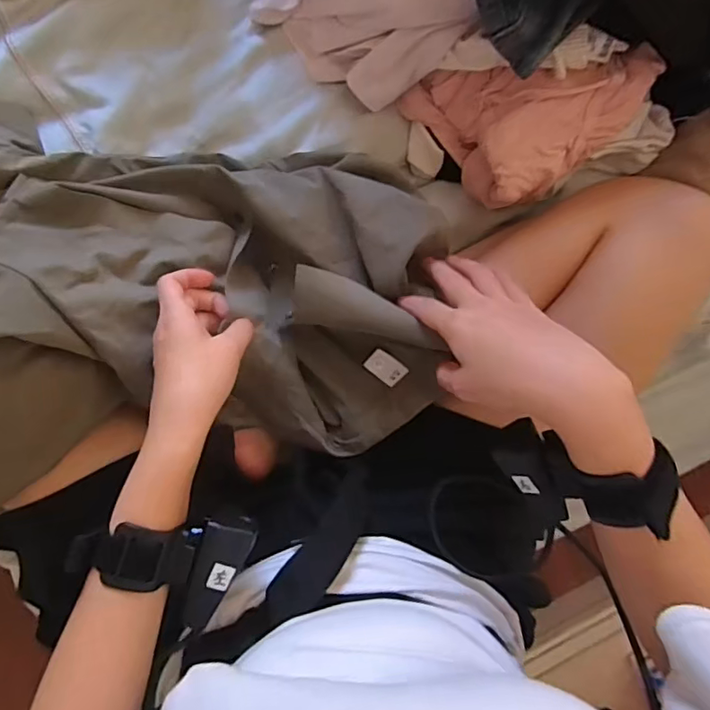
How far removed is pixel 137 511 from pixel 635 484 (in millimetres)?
280

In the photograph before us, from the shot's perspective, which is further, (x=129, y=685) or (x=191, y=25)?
(x=191, y=25)

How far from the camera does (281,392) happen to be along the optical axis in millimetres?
439

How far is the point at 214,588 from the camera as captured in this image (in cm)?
33.3

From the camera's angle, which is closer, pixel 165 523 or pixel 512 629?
pixel 165 523

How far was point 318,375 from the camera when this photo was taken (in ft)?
1.477

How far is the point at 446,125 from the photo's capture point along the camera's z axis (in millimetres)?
482

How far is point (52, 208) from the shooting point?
0.363m

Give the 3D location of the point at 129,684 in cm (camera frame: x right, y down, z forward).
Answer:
(-13.1, 18.9, 31.0)

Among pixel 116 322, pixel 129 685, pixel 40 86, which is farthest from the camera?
pixel 40 86

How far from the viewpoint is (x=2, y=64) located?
38.1 centimetres

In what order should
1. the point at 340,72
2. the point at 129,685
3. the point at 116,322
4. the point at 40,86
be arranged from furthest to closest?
1. the point at 340,72
2. the point at 40,86
3. the point at 116,322
4. the point at 129,685

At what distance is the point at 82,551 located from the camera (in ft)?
1.002

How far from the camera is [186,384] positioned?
1.084 ft

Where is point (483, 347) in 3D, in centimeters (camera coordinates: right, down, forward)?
(7.7, -0.5, 34.2)

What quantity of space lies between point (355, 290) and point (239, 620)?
24.7cm

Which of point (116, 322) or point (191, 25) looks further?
point (191, 25)

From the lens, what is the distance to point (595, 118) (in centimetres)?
44.5

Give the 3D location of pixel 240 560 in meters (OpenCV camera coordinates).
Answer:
(-0.072, 0.125, 0.333)

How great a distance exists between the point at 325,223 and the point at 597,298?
224mm

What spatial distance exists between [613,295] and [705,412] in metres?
0.298

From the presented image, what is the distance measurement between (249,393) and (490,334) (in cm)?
20.6

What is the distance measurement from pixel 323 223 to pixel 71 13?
0.843 ft
